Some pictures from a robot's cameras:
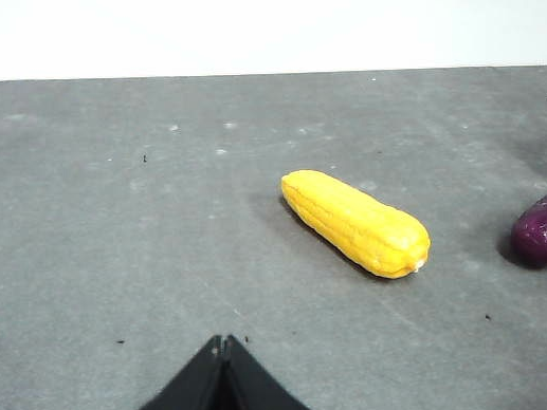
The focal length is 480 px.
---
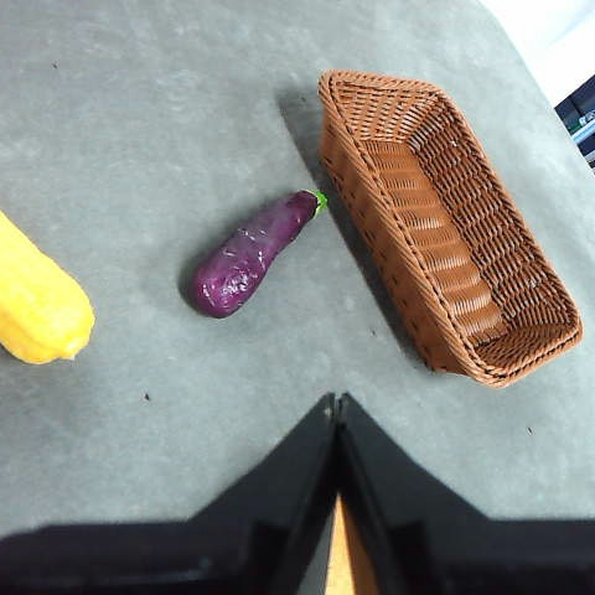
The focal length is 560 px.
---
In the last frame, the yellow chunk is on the left.
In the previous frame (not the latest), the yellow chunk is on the right.
